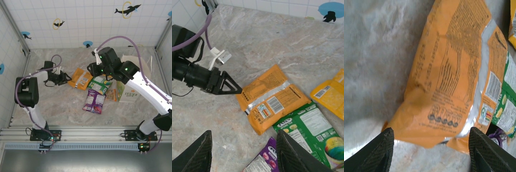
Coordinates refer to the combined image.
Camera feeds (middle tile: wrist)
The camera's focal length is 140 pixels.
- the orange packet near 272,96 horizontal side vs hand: right
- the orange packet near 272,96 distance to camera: 40.0 cm
